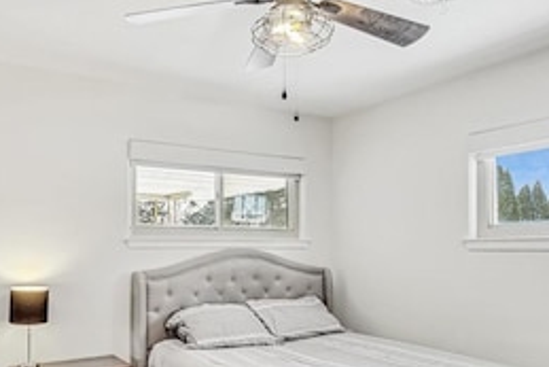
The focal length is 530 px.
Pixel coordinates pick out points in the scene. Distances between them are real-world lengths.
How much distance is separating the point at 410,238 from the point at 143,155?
1978 millimetres

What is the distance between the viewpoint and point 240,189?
4.25 m

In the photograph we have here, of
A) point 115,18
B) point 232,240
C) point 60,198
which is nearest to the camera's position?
point 115,18

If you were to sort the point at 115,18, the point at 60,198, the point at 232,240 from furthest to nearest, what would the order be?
the point at 232,240
the point at 60,198
the point at 115,18

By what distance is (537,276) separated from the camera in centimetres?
316

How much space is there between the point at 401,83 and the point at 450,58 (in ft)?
1.63

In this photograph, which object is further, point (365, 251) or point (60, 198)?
point (365, 251)

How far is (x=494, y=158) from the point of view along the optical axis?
358 cm

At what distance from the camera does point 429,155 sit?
12.7 feet

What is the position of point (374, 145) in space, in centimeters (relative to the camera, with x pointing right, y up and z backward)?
(73, 25, -432)

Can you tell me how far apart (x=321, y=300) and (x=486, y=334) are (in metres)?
1.33

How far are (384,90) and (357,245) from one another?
3.94 feet

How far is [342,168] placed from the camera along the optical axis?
15.1 feet

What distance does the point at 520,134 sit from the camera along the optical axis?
334 cm

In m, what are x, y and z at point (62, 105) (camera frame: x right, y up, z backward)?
(-1.37, 0.48, -3.36)

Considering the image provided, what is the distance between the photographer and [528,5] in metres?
2.75

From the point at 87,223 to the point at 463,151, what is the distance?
2.46m

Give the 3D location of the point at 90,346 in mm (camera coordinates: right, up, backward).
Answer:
(-1213, -1069, -3232)

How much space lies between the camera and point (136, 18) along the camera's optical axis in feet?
6.71

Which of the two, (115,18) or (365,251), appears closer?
(115,18)

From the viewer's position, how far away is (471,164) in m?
3.61

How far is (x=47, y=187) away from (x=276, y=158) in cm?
182

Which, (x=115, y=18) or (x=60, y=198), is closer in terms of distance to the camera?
(x=115, y=18)
